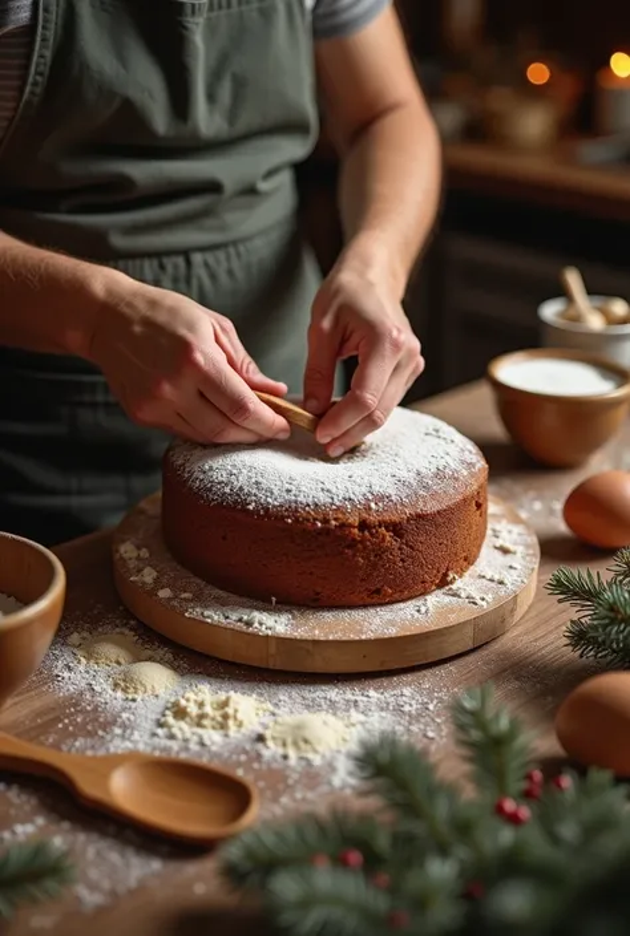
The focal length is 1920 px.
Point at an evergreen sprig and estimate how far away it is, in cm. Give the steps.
Position in the image: (492, 744)
Edges: (469, 692), (515, 795)
Apparent size = √((515 − 469)² + (795 − 692)²) = 113 px
True size ≈ 6.2 cm
Distance from the camera = focal length × true size / apparent size = 1920 × 6.2 / 113 = 105.3 cm
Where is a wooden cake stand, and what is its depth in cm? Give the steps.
Position in the image: (316, 625)
Edges: (121, 598), (528, 606)
Apparent size = √((528 − 121)² + (606 − 598)²) = 407 px
True size ≈ 27.1 cm
Distance from the camera = focal length × true size / apparent size = 1920 × 27.1 / 407 = 127.8 cm
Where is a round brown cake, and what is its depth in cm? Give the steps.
Position in the image: (330, 515)
Edges: (162, 523), (484, 507)
Apparent size = √((484 − 162)² + (523 − 507)²) = 322 px
True size ≈ 21.8 cm
Distance from the camera = focal length × true size / apparent size = 1920 × 21.8 / 322 = 130.0 cm
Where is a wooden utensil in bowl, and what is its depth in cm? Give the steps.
Position in the image: (580, 302)
Edges: (564, 268), (596, 331)
Apparent size = √((596 − 564)² + (331 − 268)²) = 71 px
True size ≈ 6.3 cm
Distance from the camera = focal length × true size / apparent size = 1920 × 6.3 / 71 = 170.4 cm
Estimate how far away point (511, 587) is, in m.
1.320
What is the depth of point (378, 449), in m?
1.361
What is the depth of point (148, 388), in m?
1.344
